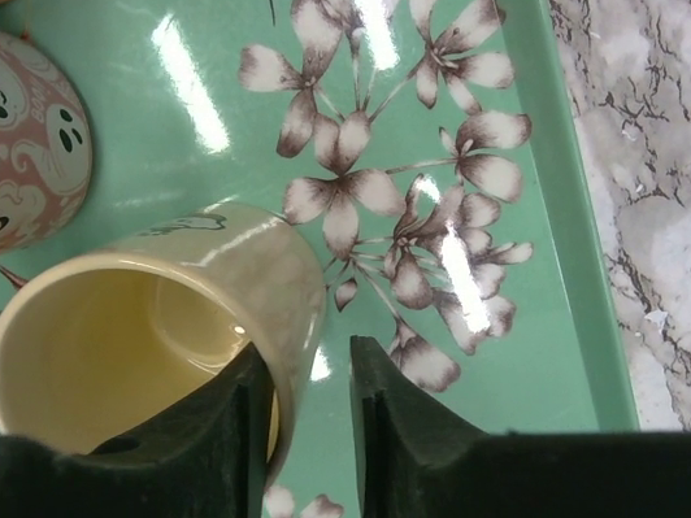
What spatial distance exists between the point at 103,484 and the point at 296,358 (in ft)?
0.323

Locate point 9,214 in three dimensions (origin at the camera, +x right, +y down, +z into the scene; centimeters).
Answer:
(-10.9, -1.4, 16.4)

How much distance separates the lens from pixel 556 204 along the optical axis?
0.203 metres

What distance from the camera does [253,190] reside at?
0.683 feet

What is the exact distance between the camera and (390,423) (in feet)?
0.270

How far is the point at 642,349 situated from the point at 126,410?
0.686 feet

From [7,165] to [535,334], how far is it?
0.205 m

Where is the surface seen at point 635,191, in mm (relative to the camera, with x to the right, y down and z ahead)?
(115, -27, 205)

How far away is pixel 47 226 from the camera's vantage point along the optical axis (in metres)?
0.191

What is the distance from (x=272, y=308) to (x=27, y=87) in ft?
0.385

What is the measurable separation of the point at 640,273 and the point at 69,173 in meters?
0.229

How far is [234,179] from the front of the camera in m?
0.208

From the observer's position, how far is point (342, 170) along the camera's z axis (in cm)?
20.5

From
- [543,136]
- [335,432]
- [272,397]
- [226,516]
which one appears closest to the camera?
[226,516]

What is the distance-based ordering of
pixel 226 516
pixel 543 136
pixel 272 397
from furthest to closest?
pixel 543 136, pixel 272 397, pixel 226 516

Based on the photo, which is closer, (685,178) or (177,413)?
(177,413)

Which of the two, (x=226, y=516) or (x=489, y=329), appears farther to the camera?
(x=489, y=329)

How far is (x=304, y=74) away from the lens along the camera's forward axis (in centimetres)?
19.8

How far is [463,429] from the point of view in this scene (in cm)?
8.0

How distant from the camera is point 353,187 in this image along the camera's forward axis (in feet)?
0.676

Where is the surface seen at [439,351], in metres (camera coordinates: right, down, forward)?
(0.041, 0.040, 0.220)

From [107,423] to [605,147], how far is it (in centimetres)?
20.7
